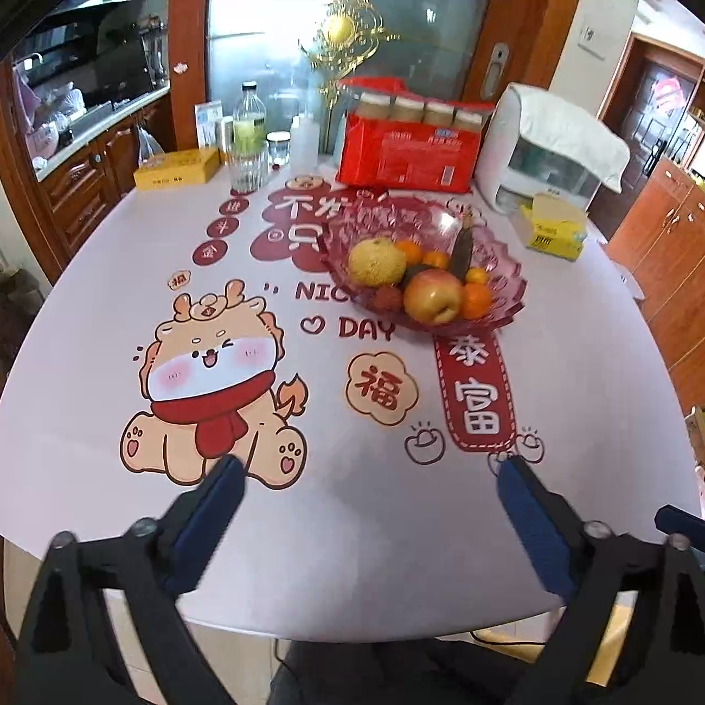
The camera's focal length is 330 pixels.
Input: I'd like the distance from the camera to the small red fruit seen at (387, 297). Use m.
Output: 0.365 metres
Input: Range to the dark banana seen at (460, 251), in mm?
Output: 435 millimetres
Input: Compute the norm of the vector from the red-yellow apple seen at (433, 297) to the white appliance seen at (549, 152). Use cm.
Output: 49.1 centimetres
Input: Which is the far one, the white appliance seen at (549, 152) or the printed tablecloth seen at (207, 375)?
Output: the white appliance
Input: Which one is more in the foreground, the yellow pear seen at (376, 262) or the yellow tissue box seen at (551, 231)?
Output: the yellow pear
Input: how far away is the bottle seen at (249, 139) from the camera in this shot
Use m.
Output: 0.549 metres
